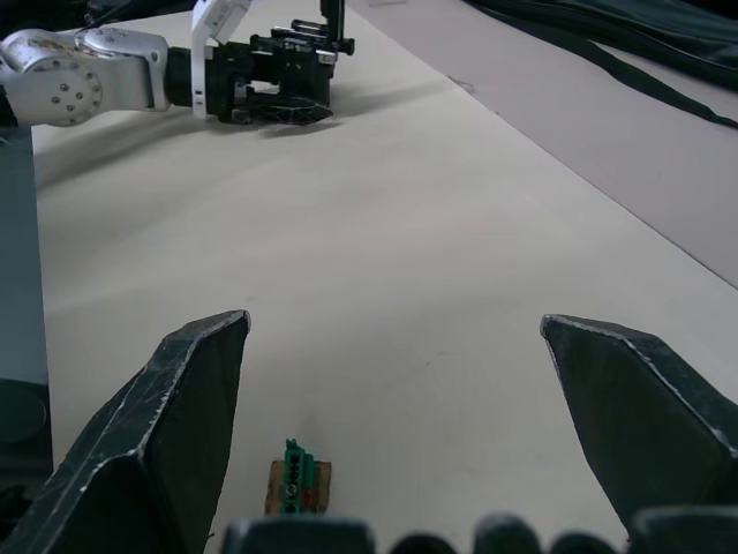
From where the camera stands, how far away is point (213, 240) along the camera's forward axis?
30.5 centimetres

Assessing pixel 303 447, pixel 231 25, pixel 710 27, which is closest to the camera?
pixel 303 447

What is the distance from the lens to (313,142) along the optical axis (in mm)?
387

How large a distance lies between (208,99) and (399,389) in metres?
0.304

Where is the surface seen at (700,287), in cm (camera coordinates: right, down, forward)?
(20.5, 1.0, 28.1)

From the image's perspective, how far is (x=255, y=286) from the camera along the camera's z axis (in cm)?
27.6

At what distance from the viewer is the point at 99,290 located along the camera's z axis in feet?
0.902

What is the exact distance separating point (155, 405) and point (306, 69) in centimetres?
38.2

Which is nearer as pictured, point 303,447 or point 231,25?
point 303,447

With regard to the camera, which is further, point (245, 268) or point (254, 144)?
point (254, 144)

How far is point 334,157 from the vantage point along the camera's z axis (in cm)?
37.2

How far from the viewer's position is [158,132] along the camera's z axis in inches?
15.68

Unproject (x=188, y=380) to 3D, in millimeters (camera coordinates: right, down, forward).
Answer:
(-28, 16, 68)

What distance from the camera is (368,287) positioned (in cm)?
27.5

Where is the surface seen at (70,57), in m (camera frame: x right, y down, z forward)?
(-0.227, -0.163, 0.339)

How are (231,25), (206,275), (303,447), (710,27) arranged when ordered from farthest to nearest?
1. (710,27)
2. (231,25)
3. (206,275)
4. (303,447)

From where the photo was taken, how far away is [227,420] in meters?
0.085

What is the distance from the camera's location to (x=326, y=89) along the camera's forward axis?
0.409 metres

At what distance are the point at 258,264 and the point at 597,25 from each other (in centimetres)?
49.0

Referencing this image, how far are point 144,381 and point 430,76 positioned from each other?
1.548 feet

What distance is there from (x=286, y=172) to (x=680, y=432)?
0.332m

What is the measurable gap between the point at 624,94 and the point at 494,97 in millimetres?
136
